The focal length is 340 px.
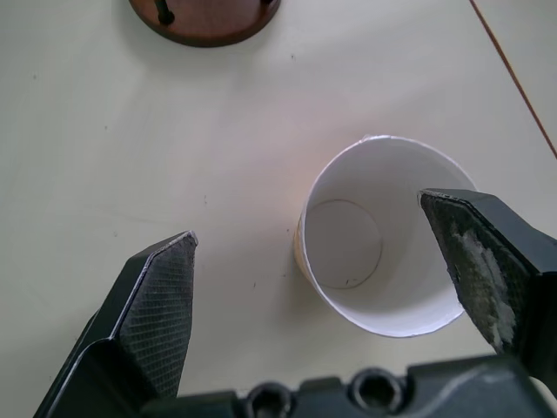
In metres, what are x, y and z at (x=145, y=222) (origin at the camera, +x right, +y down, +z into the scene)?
(-0.070, 0.007, 0.186)

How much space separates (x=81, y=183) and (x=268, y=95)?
118 mm

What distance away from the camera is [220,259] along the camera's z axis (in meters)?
0.189

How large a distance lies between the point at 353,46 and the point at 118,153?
0.162 meters

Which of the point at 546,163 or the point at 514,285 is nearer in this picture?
the point at 514,285

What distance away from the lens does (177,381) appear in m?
0.077

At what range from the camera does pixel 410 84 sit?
22.8cm

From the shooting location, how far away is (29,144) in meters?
0.183

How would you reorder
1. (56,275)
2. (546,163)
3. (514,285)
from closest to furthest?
(514,285) → (56,275) → (546,163)

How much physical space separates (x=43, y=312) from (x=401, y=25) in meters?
0.278

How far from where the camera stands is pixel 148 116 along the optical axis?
0.640 feet

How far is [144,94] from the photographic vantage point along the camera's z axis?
19.7 cm

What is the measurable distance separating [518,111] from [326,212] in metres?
0.162

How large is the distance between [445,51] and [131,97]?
210mm

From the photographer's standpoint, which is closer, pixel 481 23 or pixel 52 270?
pixel 52 270

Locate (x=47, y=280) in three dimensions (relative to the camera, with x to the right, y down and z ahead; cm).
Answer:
(-11.7, 3.7, 17.4)

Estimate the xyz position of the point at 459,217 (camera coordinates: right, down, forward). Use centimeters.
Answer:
(4.4, 0.2, 8.1)

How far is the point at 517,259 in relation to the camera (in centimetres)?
6.2

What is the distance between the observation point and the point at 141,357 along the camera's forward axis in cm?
6.5

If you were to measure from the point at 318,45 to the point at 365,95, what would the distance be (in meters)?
0.044

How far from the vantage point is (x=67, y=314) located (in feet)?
0.568

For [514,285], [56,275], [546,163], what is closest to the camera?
[514,285]
